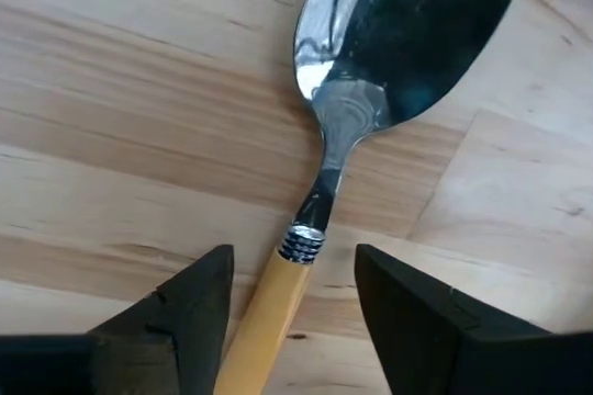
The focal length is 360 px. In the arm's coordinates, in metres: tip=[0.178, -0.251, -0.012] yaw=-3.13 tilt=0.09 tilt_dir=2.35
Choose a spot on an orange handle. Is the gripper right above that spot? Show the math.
Orange handle: at (273, 313)
Going straight down, the gripper lands at: (298, 258)
Error right in the image ≈ -0.007 m
Error up in the image ≈ -0.015 m
Image right, in the arm's axes = (cos(yaw), sin(yaw)) = (cos(-3.13), sin(-3.13)) = (-1.000, -0.012)
Image up, in the arm's axes = (-sin(yaw), cos(yaw)) = (0.012, -1.000)
Move = error right * image right + error up * image up = -0.007 * (-1.000, -0.012) + (-0.015) * (0.012, -1.000) = (0.007, 0.015) m
Target = tip + move = (0.178, -0.251) + (0.007, 0.015) = (0.185, -0.236) m
Length of the move = sqrt(0.007^2 + 0.015^2) = 0.017 m
Lined up (within 0.02 m)? 0.017 < 0.02, so yes
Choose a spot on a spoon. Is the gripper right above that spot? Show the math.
Spoon: at (328, 187)
Going straight down, the gripper lands at: (298, 258)
Error right in the image ≈ 0.006 m
Error up in the image ≈ 0.026 m
Image right, in the arm's axes = (cos(yaw), sin(yaw)) = (cos(-3.13), sin(-3.13)) = (-1.000, -0.012)
Image up, in the arm's axes = (-sin(yaw), cos(yaw)) = (0.012, -1.000)
Move = error right * image right + error up * image up = 0.006 * (-1.000, -0.012) + 0.026 * (0.012, -1.000) = (-0.006, -0.026) m
Target = tip + move = (0.178, -0.251) + (-0.006, -0.026) = (0.172, -0.277) m
Length of the move = sqrt((-0.006)^2 + (-0.026)^2) = 0.027 m
Lined up (within 0.02 m)? 0.027 >= 0.02, so no
